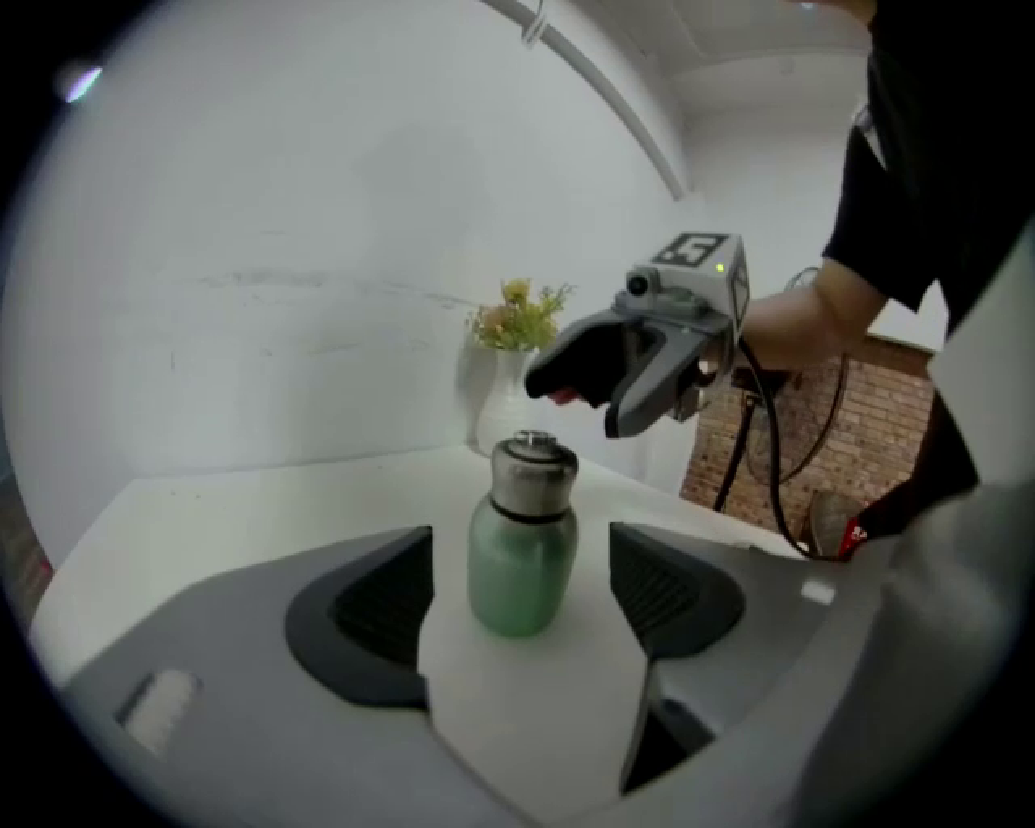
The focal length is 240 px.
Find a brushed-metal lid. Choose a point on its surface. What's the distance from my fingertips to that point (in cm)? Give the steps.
Where the fingertips would meet: pixel (535, 525), depth ≈ 11.0 cm
Brushed-metal lid: pixel (532, 474), depth ≈ 11.9 cm
Forward = object depth − fingertip depth = 11.9 − 11.0 = 0.9 cm
Right of the fingertips ≈ -0.1 cm
Down from the fingertips ≈ -2.3 cm
Total distance = √(forward² + right² + down²) = √(0.9² + (-0.1)² + (-2.3)²) = 2.5 cm
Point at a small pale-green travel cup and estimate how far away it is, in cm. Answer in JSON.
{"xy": [523, 566], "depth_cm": 12.0}
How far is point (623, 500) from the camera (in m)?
0.334
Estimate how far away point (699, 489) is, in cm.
126.6
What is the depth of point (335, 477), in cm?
30.5
